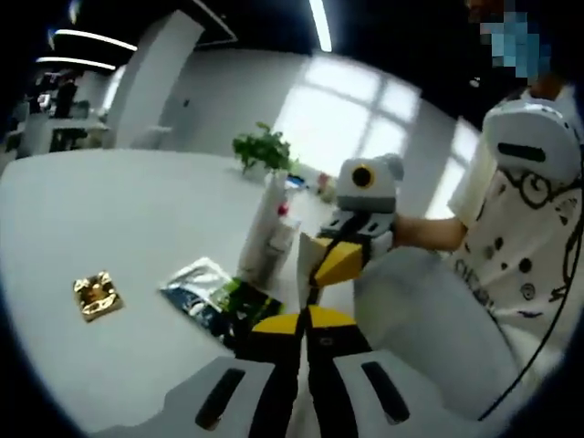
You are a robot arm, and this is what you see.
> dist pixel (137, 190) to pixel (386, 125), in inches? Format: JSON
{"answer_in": 105.9}
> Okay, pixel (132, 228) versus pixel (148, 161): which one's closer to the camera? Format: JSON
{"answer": "pixel (132, 228)"}
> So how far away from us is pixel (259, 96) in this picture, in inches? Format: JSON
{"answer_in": 93.5}
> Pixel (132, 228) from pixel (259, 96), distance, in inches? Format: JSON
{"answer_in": 109.4}
